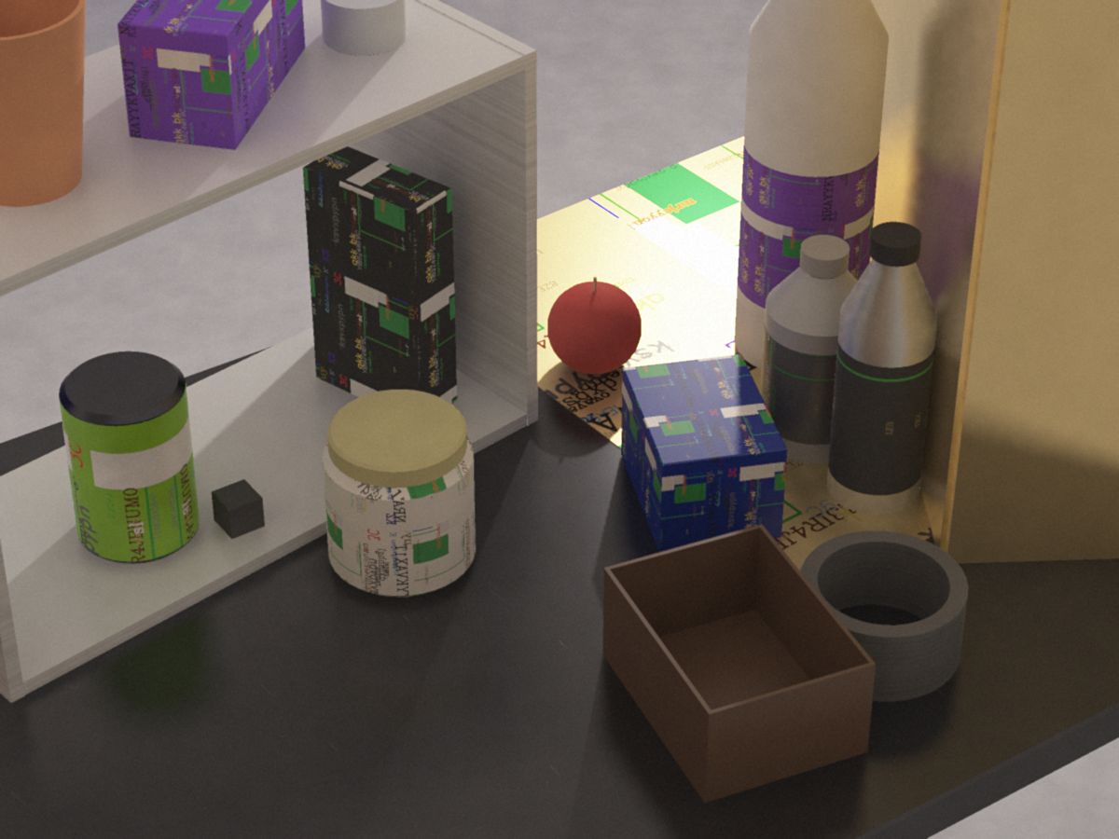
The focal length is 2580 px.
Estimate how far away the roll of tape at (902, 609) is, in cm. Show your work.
Real size ≈ 10.4 cm
Edges: (859, 531), (944, 684)
Size in the image = √((944 - 859)² + (684 - 531)²) = 175 px
Depth = focal length · real size / size in the image = 2580 · 10.4 / 175 = 153.3 cm
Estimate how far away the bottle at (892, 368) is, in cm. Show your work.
Real size ≈ 5.8 cm
Edges: (836, 363), (932, 372)
Size in the image = √((932 - 836)² + (372 - 363)²) = 96 px
Depth = focal length · real size / size in the image = 2580 · 5.8 / 96 = 155.9 cm
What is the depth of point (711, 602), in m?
1.511
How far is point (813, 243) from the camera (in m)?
1.600
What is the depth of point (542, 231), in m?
1.881
